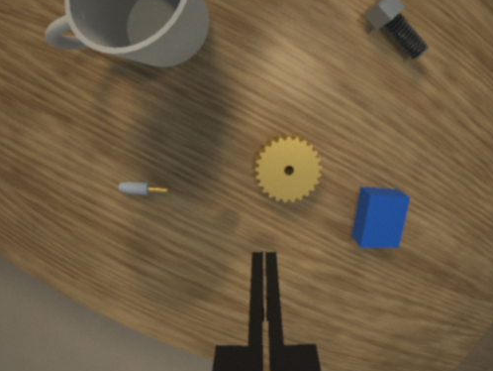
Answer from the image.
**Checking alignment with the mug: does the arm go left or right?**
left

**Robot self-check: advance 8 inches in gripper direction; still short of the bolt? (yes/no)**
No

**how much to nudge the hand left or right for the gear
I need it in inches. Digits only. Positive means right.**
+0.9

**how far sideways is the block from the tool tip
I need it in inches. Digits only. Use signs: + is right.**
+4.0

